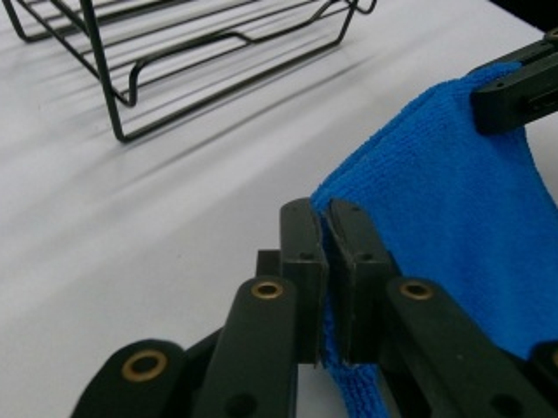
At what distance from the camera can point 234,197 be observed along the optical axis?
20.1 centimetres

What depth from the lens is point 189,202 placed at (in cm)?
19.3

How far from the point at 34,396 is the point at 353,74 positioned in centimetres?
27.0

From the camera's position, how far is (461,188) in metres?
0.176

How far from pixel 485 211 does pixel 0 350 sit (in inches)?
8.41

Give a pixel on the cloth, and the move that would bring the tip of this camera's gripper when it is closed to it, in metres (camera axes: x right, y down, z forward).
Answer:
(469, 216), offset (0.080, -0.004, 0.065)

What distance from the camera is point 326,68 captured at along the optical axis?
0.932 feet

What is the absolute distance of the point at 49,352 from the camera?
14.3 cm

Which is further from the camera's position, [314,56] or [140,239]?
[314,56]

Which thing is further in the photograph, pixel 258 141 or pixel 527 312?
pixel 258 141

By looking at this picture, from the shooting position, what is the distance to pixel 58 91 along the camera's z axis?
220 millimetres

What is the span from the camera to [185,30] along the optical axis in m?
0.277

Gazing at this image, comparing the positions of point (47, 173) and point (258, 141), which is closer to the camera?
point (47, 173)

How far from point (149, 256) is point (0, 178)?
8.3 cm

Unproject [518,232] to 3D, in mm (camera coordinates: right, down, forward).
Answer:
(119, 12, 186)

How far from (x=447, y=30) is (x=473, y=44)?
28 millimetres

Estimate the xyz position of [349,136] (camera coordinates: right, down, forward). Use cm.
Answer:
(4.6, -4.7, 24.5)

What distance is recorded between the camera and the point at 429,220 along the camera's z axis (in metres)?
0.171
